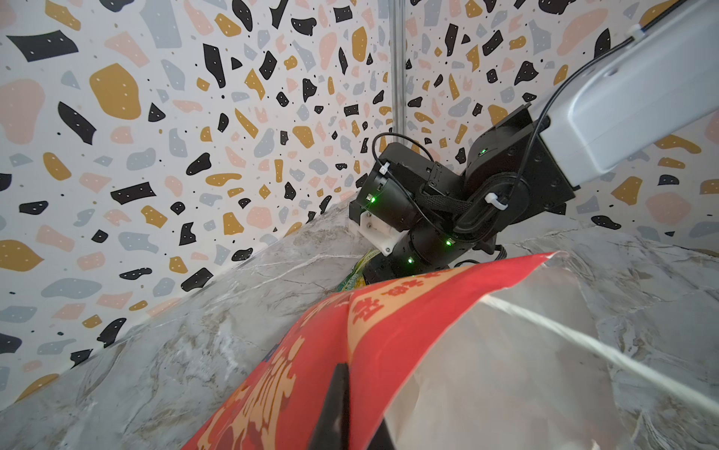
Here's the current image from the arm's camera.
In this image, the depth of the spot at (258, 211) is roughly 57.5 cm.
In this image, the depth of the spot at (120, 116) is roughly 37.2 cm.
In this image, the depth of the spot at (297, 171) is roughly 61.0 cm.
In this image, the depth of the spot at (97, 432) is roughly 31.7 cm.
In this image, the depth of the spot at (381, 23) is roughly 63.8 cm.
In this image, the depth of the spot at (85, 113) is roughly 34.8 cm.
